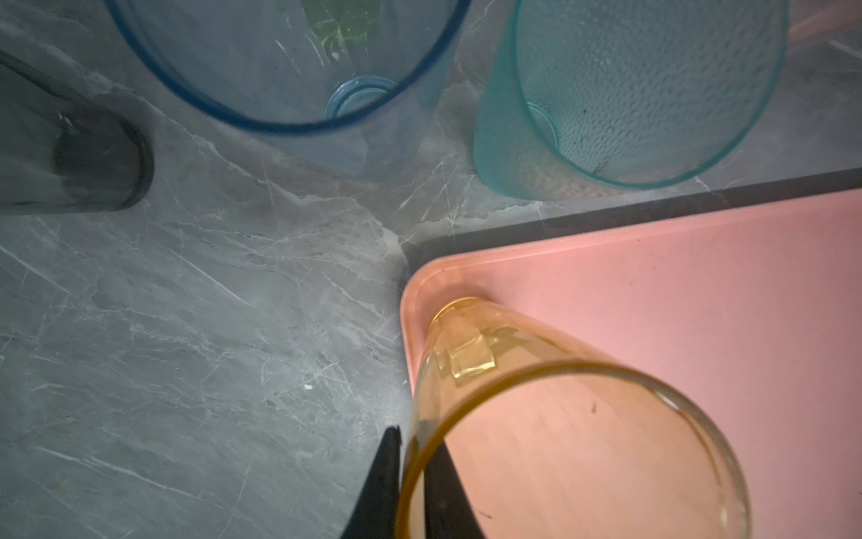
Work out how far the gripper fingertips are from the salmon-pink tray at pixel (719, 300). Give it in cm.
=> 23.9cm.
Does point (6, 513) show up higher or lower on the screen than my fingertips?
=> Lower.
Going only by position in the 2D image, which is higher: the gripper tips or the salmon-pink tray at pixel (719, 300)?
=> The salmon-pink tray at pixel (719, 300).
